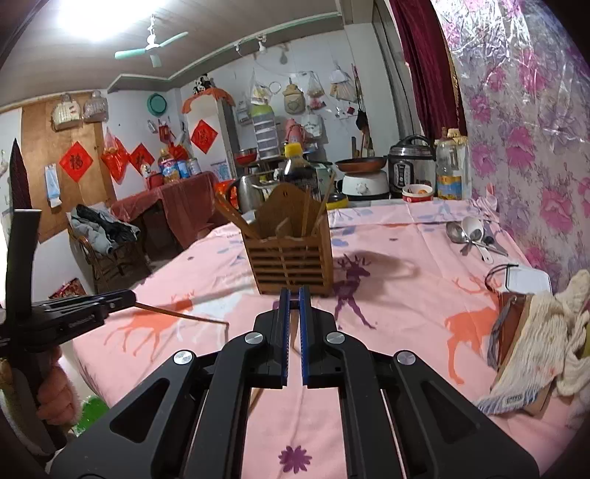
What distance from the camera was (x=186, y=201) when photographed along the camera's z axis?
1.89 m

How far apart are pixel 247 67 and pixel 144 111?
1505 mm

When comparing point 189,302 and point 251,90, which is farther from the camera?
point 251,90

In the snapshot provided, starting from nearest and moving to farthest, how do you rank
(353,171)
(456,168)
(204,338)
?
(204,338) → (456,168) → (353,171)

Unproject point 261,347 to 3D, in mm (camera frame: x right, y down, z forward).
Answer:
(-13, 42, 77)

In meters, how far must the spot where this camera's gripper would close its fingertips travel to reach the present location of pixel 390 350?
0.20

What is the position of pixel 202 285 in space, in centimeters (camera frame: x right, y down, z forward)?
(-22.0, 11.8, 50.1)

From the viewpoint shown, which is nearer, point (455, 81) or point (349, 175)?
point (455, 81)

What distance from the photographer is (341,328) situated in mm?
311

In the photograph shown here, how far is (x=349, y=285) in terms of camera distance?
0.41 metres

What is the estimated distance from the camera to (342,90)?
6.964 ft

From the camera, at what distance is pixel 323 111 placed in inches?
90.90

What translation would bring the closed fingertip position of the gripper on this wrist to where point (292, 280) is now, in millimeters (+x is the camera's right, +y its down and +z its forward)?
(-6, 45, 278)

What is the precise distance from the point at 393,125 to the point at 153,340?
8.173 feet

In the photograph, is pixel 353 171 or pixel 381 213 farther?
pixel 353 171

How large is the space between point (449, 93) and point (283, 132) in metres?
2.15

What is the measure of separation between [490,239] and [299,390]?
0.53m

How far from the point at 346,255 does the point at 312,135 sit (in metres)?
2.17

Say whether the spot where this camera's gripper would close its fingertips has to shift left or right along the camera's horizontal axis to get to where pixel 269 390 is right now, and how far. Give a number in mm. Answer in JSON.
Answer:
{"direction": "left", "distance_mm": 33}

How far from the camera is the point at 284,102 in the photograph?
2.33m

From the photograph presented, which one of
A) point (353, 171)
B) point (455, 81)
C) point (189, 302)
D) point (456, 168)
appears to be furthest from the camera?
point (353, 171)

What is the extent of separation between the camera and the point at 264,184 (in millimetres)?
1140

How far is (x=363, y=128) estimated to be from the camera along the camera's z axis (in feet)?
7.25

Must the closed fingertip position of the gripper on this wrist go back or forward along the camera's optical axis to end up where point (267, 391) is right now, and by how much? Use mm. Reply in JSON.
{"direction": "forward", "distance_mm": 101}

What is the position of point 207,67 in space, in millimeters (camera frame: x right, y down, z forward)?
(-1164, -2224, 2224)

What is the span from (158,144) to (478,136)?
335.8 centimetres

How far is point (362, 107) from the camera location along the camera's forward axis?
6.959 feet
